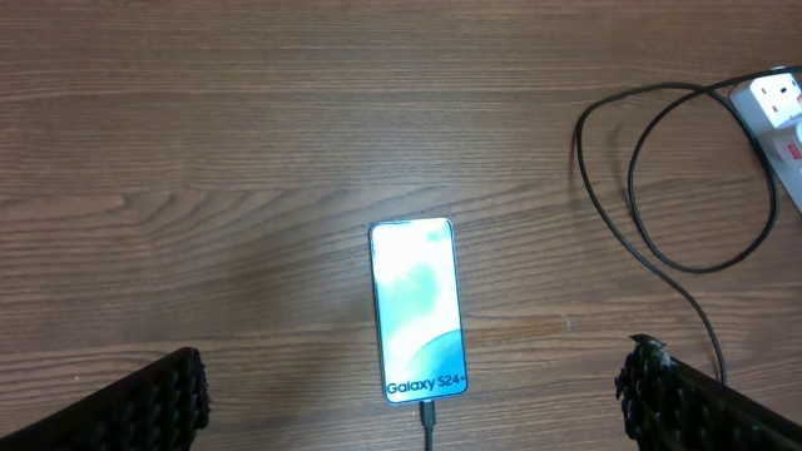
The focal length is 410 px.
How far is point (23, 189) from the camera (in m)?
0.326
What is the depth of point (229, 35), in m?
0.367
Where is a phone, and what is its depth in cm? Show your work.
Location: (421, 348)
Opposite edges: (409, 221), (427, 399)
Apparent size = sqrt((427 - 409)^2 + (399 - 221)^2) = 179 px
Real size ≈ 15.8 cm
Distance from the camera = focal length * real size / apparent size = 410 * 15.8 / 179 = 36.2 cm
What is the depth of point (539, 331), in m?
0.389
